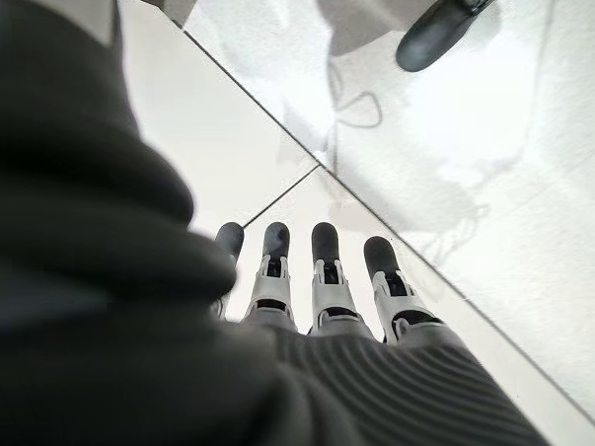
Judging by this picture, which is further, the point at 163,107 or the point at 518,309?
the point at 518,309

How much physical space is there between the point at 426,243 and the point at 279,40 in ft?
1.463

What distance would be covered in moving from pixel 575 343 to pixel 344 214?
0.467m

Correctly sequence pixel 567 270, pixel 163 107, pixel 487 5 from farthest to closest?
pixel 567 270
pixel 487 5
pixel 163 107

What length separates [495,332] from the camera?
0.516m

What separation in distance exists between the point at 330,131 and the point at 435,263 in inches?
12.15

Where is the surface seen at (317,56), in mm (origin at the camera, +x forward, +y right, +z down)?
(513, 33, -286)

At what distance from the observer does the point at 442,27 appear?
16.24 inches

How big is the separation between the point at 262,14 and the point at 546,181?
534 millimetres

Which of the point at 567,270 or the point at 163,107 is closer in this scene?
the point at 163,107

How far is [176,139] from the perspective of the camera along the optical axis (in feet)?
0.966

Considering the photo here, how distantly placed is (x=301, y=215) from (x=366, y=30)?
1.112 ft

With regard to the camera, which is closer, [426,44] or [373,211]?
[426,44]

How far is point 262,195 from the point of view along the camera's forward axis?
0.331 meters

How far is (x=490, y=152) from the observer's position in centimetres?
48.6

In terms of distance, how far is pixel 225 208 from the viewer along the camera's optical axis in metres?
0.273

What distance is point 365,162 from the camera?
542mm

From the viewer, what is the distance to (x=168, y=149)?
0.275m

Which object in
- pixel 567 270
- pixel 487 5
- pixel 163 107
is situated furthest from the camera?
pixel 567 270

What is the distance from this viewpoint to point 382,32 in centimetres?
47.7

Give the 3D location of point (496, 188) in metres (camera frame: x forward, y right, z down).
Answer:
(0.499, 0.316, -0.054)

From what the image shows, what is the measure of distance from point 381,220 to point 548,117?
0.276m

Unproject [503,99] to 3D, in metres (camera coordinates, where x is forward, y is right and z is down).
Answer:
(0.463, 0.303, -0.183)
